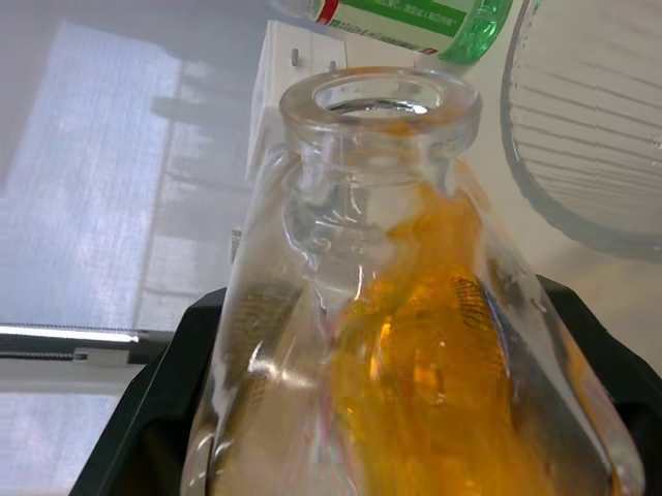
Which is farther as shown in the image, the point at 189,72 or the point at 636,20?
the point at 189,72

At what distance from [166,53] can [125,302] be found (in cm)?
57.1

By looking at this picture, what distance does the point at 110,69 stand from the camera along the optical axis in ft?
2.761

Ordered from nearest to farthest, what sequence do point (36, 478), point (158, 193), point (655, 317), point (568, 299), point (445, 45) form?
point (568, 299), point (655, 317), point (445, 45), point (36, 478), point (158, 193)

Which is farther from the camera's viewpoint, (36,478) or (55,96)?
(55,96)

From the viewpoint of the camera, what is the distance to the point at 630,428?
63 millimetres

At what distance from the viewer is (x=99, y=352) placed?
2.026 ft

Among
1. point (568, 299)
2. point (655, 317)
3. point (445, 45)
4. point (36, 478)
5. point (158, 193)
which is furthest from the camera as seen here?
point (158, 193)

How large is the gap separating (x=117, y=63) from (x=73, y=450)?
0.736 meters

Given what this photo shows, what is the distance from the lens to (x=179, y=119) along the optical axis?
849mm

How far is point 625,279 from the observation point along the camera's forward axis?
0.465 ft

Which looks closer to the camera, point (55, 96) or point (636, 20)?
point (636, 20)

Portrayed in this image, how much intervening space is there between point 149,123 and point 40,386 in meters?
0.515

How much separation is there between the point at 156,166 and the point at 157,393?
81.6 centimetres

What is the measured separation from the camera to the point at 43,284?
25.89 inches

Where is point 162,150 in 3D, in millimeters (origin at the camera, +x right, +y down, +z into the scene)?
(-335, -188, 812)

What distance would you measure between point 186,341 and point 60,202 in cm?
79.4

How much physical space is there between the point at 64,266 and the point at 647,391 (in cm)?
78.9

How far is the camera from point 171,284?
716mm

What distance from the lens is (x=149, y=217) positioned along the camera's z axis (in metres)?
0.752

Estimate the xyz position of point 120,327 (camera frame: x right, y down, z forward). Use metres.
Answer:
(-0.346, 0.136, 0.667)

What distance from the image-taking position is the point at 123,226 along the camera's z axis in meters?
0.732

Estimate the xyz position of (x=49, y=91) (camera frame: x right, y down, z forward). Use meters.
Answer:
(-0.545, -0.296, 0.781)
